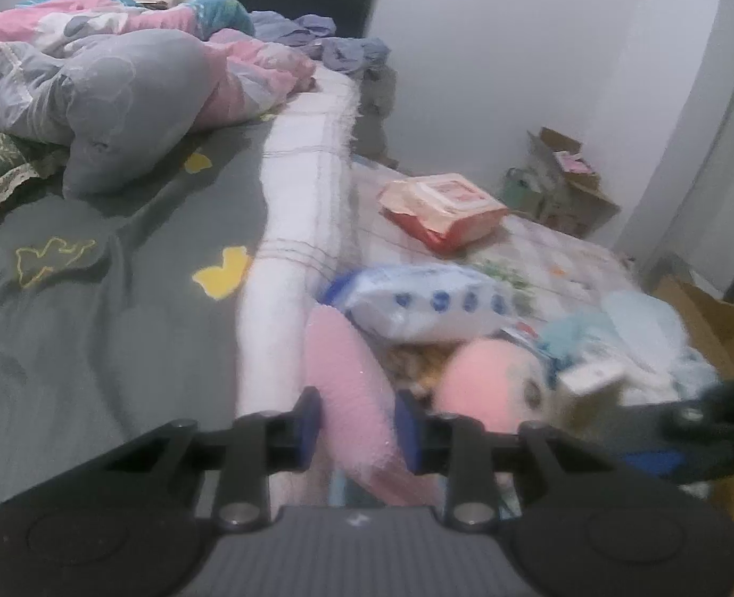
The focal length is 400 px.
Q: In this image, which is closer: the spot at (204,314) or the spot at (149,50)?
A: The spot at (204,314).
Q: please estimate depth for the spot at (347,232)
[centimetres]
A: Approx. 37.1 cm.
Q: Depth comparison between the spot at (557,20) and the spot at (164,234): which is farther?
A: The spot at (557,20).
